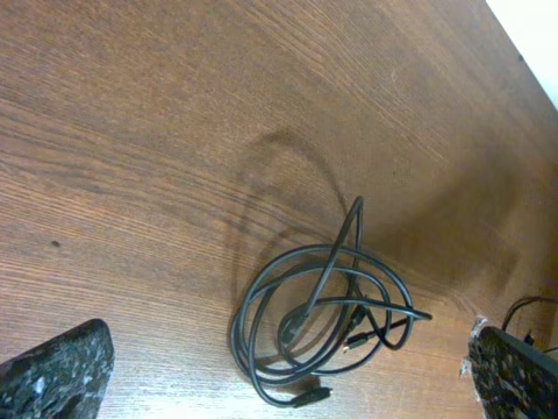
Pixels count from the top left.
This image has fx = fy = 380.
### Quick one: depth of point (428, 376)? Reply in plain English.
From where the picture was taken, point (428, 376) is about 51.6 centimetres away.

### Am I right that point (556, 126) is closer to the camera than point (545, 389), or not? Return a boolean.
false

### Say the depth of point (134, 172). Reply in plain English.
The range from the camera to point (134, 172) is 27.1 centimetres.

### Tell me how far it is between point (556, 126) and point (236, 155). Reply in plain English.
Point (556, 126) and point (236, 155) sit about 70.9 centimetres from each other.

### Tell me how far into the scene point (204, 248) sits, measured from the camera. Reply in plain English.
Relative to the camera, point (204, 248) sits at a depth of 30.6 centimetres.

### For this image, determine the depth of point (236, 155). Reply in plain English.
The scene depth at point (236, 155) is 31.5 centimetres.

### What depth would a depth sensor at the camera report for point (219, 270)? Reply in plain English.
Point (219, 270) sits 31.6 centimetres from the camera.

